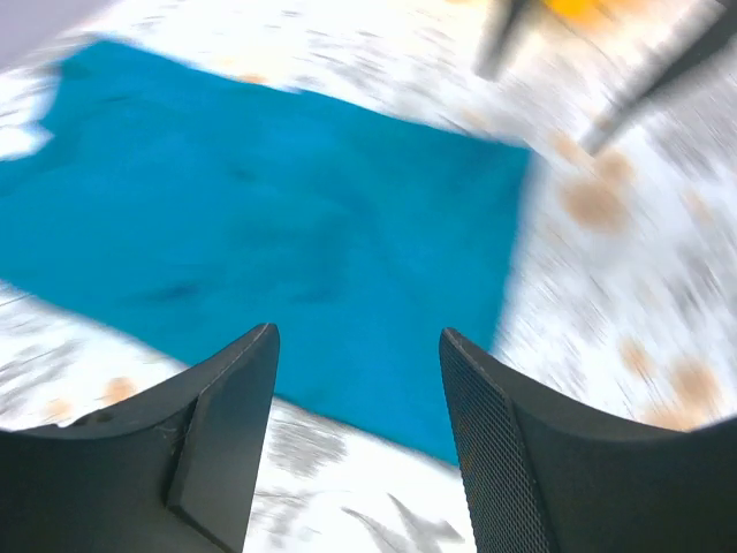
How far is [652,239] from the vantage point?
1.080 feet

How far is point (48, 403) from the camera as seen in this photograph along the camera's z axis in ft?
0.93

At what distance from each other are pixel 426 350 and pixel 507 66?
0.28 meters

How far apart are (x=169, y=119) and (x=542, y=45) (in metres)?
0.34

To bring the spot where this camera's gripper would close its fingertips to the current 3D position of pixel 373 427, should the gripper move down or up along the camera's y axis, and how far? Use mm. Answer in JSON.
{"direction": "down", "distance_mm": 72}

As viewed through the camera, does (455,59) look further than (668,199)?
Yes

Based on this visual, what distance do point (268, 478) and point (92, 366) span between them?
13.9 centimetres

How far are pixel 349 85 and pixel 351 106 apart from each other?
0.090ft

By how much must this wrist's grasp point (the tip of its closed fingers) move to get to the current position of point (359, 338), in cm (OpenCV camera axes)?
(0.2, 2.0, 14.7)

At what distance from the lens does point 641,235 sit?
13.02 inches

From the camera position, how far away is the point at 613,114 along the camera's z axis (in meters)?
0.38

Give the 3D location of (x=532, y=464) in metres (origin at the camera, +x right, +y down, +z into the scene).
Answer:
(0.026, 0.028, 0.068)

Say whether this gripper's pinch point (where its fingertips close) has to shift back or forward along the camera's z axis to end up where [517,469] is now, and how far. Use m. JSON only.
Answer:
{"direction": "back", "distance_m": 0.075}

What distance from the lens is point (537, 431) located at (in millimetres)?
67

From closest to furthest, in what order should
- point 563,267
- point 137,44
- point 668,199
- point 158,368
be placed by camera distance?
point 158,368, point 563,267, point 668,199, point 137,44

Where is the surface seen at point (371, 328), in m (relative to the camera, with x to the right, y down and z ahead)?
(0.008, 0.032, 0.299)

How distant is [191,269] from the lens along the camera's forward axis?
1.038 feet

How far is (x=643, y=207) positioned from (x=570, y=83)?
0.433 ft

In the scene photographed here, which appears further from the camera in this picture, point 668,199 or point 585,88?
point 585,88

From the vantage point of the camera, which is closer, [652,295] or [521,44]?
[652,295]

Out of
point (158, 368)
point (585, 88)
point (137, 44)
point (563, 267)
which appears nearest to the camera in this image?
point (158, 368)

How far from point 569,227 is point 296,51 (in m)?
0.28

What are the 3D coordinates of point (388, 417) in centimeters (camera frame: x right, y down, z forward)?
(1.8, 8.4, 27.8)

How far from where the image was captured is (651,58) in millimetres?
405

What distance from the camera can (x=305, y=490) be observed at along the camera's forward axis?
0.865 ft

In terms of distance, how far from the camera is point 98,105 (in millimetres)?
385

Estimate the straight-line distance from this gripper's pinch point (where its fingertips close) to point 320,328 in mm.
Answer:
151
